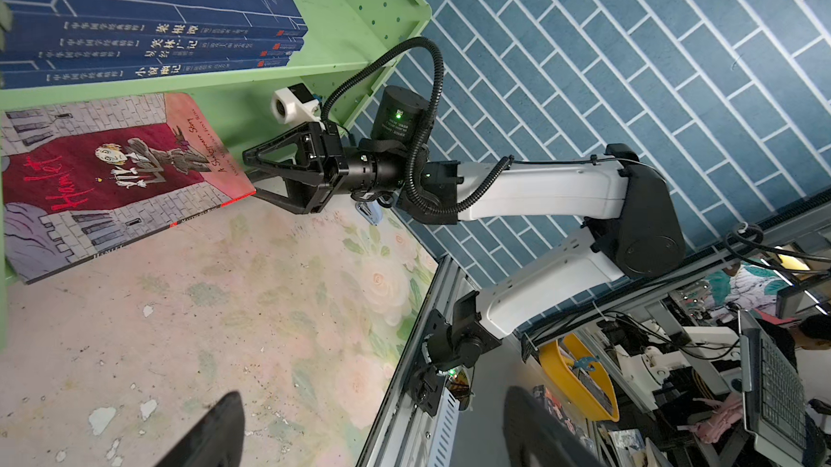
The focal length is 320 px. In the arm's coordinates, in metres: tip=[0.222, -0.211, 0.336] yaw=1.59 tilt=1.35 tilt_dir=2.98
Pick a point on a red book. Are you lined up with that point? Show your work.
Red book: at (113, 179)
Spot straight below the gripper: below the image
Error right in the image: about -0.132 m
Error up in the image: about 0.196 m
Image right, in the arm's axes = (cos(yaw), sin(yaw)) = (cos(1.59), sin(1.59)) = (-0.019, 1.000)
Image up, in the arm's axes = (-sin(yaw), cos(yaw)) = (-1.000, -0.019)
Move = error right * image right + error up * image up = -0.132 * (-0.019, 1.000) + 0.196 * (-1.000, -0.019) = (-0.193, -0.136) m
Target = tip + move = (0.222, -0.211) + (-0.193, -0.136) = (0.029, -0.347) m
Length of the move = sqrt((-0.193)^2 + (-0.136)^2) = 0.236 m
Lined up (within 0.02 m)? 0.236 >= 0.02, so no
